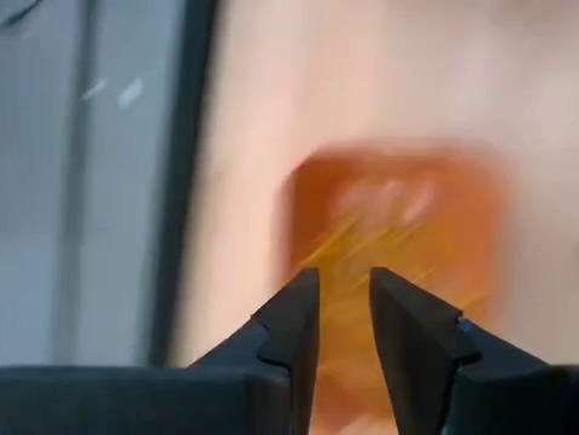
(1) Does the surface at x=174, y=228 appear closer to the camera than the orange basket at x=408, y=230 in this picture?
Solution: No.
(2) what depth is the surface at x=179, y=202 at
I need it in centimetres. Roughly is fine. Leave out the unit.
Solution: 28
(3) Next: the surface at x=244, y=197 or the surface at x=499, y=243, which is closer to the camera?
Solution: surface at x=499, y=243
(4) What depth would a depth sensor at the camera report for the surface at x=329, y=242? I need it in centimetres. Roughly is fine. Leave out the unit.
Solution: 24
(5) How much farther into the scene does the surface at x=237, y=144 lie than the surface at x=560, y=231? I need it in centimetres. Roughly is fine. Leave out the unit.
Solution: 8
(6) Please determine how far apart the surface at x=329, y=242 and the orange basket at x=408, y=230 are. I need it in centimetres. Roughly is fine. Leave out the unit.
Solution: 5
